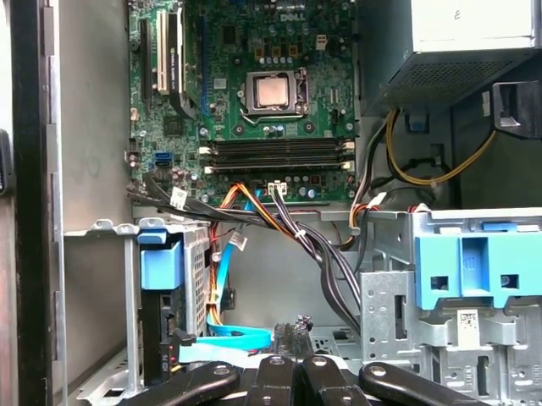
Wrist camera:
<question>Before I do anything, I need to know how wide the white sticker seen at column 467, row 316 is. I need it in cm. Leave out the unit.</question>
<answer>1.3</answer>
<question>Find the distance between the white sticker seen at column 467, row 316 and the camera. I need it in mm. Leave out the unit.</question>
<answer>212</answer>
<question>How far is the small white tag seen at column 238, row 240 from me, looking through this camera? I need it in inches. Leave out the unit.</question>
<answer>12.8</answer>
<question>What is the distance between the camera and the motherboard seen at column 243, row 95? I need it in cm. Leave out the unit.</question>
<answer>36.0</answer>
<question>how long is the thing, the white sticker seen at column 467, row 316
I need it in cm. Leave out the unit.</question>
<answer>2.5</answer>
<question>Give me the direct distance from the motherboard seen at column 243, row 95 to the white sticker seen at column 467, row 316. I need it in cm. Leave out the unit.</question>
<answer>28.7</answer>
